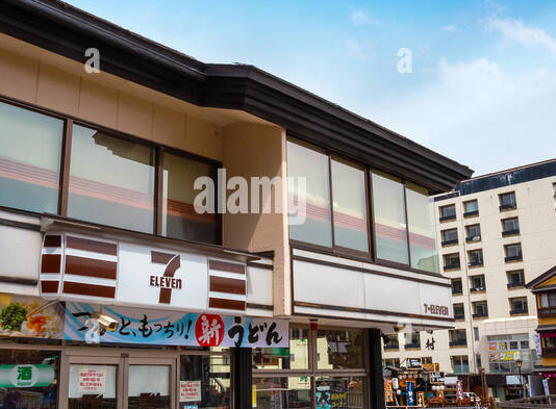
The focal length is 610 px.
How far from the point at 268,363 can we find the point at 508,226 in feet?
194

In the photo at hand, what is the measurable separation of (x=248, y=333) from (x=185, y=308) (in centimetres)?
196

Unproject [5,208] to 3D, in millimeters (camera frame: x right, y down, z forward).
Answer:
(-3333, 58, 7250)

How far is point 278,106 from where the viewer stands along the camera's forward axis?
10709 mm

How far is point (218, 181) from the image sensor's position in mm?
11083

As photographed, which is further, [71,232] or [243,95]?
[243,95]

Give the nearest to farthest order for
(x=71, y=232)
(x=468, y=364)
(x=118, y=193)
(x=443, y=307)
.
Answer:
(x=71, y=232) → (x=118, y=193) → (x=443, y=307) → (x=468, y=364)

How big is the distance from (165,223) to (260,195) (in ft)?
5.86

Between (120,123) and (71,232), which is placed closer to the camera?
(71,232)

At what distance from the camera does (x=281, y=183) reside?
1063 cm

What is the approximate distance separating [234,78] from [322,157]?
2.59 meters

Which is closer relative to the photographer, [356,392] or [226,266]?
[226,266]

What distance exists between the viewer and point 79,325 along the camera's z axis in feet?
27.0

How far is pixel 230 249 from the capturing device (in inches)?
381

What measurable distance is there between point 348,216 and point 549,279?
1837 inches

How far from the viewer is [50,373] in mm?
7991

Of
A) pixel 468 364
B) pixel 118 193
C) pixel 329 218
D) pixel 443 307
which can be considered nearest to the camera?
pixel 118 193

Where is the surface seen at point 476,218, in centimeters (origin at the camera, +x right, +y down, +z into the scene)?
(2155, 164, 6762)

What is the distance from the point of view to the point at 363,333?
530 inches

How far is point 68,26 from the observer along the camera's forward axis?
27.6 ft

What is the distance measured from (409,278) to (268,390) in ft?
13.2

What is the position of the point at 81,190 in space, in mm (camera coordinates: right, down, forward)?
(-2935, -189, 8910)

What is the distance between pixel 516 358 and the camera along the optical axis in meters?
57.1
